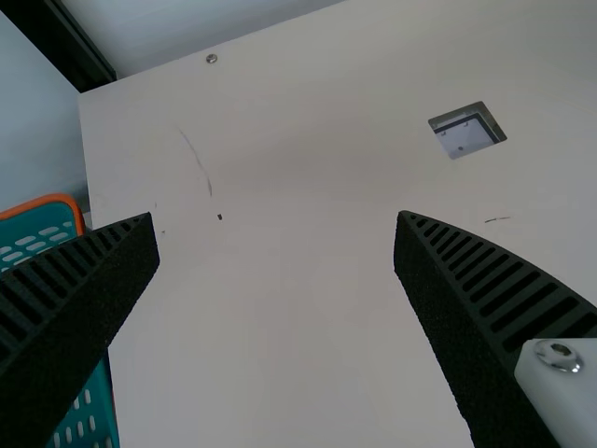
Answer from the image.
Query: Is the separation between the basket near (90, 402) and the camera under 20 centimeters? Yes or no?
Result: no
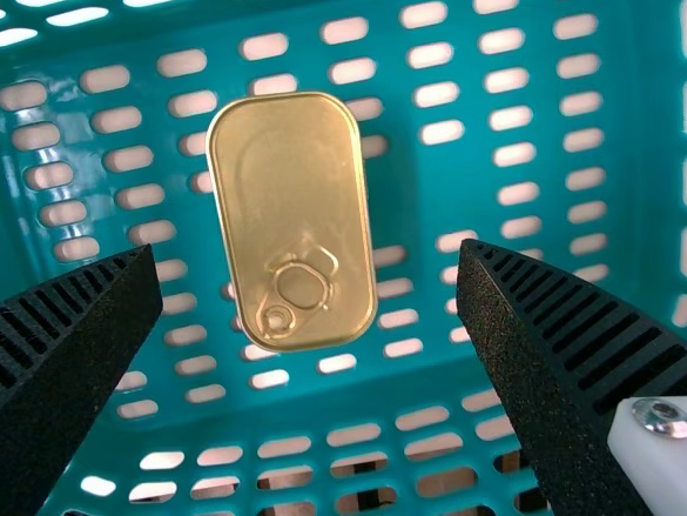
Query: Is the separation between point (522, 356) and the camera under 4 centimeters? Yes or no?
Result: no
